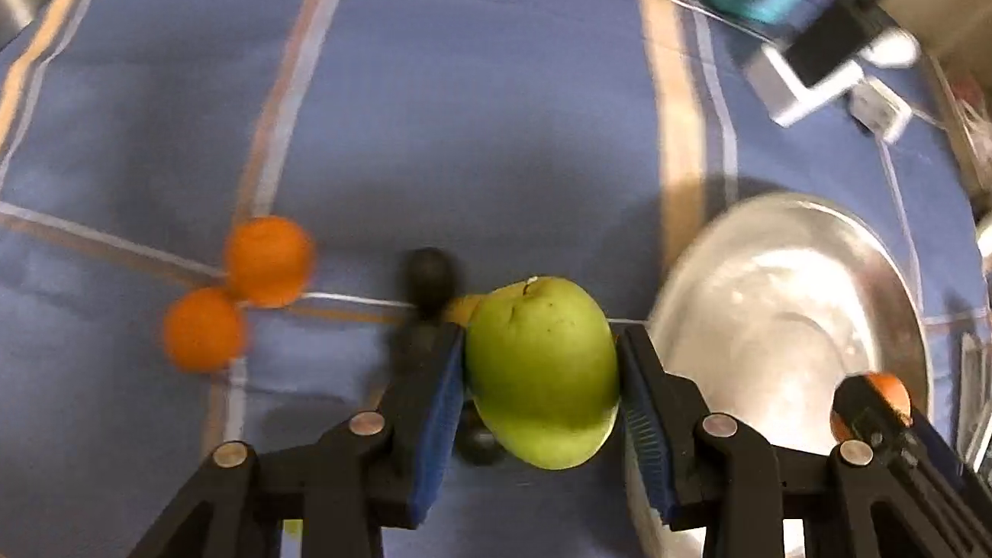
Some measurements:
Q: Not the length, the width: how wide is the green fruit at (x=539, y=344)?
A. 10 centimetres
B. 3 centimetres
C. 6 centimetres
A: B. 3 centimetres
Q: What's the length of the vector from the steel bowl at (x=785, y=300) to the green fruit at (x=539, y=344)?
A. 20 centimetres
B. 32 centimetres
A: A. 20 centimetres
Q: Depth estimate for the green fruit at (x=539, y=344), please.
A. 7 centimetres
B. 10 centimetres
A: B. 10 centimetres
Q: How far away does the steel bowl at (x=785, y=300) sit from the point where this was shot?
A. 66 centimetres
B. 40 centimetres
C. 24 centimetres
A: C. 24 centimetres
